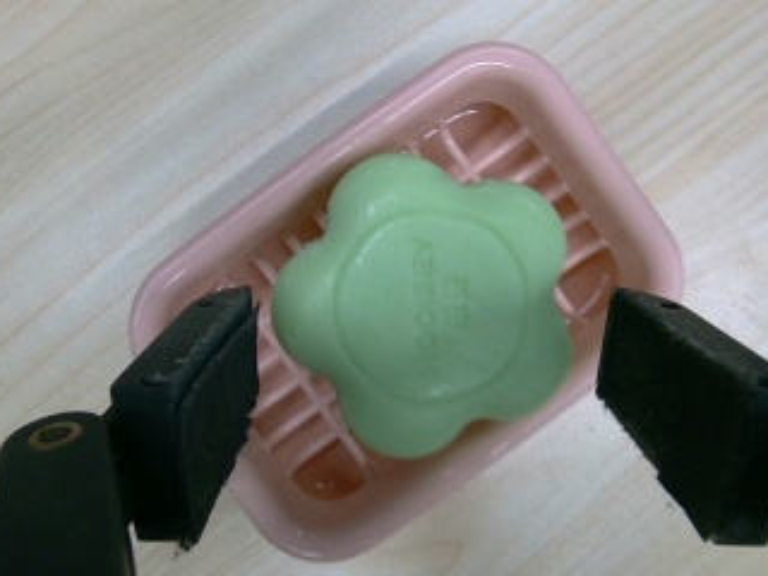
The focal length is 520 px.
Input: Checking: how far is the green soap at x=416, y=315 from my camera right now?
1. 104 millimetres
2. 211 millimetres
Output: 1. 104 millimetres
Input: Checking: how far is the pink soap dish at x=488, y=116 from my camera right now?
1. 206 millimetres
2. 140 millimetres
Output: 2. 140 millimetres
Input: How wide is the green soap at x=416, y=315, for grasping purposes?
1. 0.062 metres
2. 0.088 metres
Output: 1. 0.062 metres
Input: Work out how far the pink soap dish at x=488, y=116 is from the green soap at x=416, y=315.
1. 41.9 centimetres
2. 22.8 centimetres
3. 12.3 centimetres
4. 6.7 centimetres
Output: 4. 6.7 centimetres
